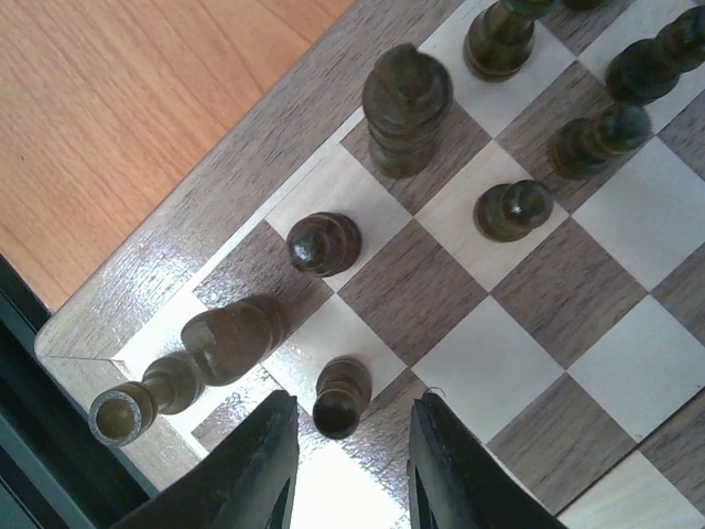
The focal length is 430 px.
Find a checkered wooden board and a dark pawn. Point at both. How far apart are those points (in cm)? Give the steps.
Checkered wooden board: pixel (559, 338), depth ≈ 11.8 cm
Dark pawn: pixel (644, 72), depth ≈ 10.3 cm
Gap across the image ≈ 6.8 cm
Depth gap = 11.8 - 10.3 = 1.5 cm
Total distance = √(gap across the image² + depth gap²) = √(6.8² + 1.5²) = 7.0 cm
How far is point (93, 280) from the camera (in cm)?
13.0
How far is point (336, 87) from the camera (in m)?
0.122
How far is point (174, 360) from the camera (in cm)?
12.2
